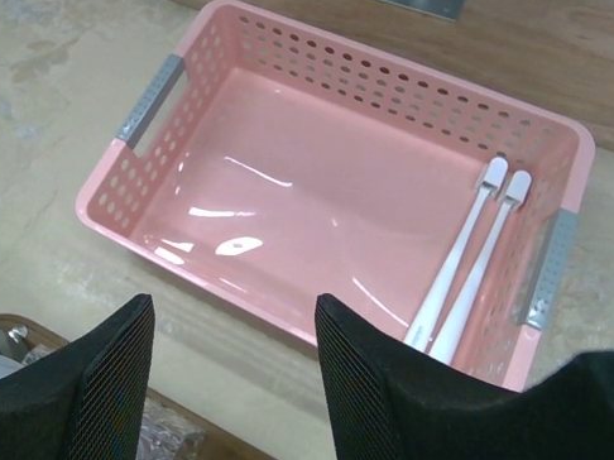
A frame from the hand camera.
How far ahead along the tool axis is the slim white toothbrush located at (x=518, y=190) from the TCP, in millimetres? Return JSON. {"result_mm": 208}
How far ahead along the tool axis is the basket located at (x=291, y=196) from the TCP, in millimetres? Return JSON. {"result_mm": 231}
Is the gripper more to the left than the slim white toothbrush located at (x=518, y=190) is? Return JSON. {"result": true}
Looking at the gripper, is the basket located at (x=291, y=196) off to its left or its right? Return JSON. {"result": "right"}
